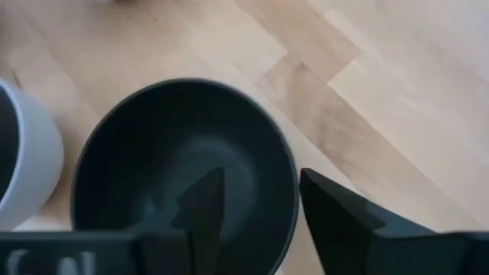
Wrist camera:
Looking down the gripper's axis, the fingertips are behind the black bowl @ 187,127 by 9.6 centimeters.
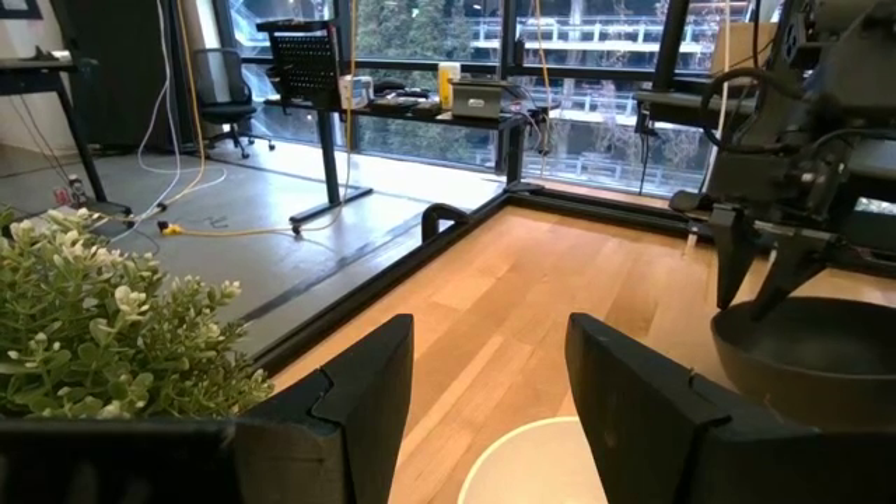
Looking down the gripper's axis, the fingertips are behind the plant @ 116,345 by 5.8 centimeters.
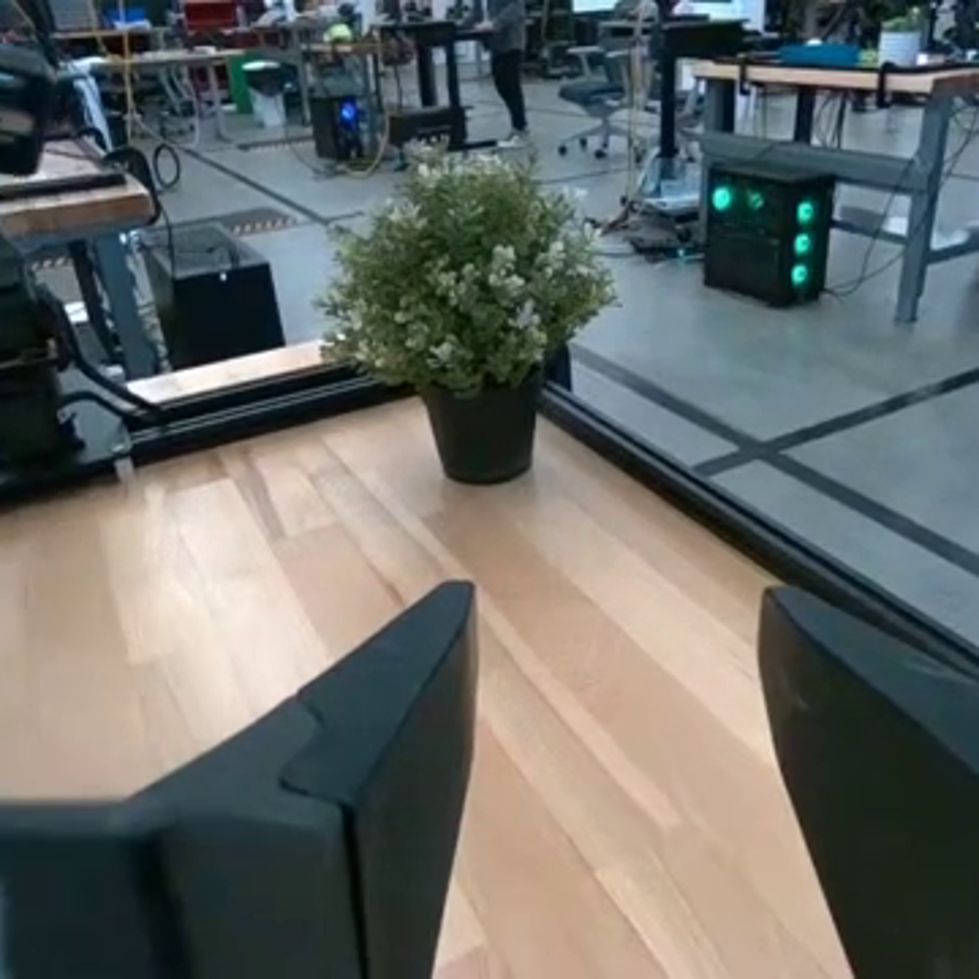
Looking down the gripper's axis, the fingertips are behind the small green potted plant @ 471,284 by 43.7 centimeters.
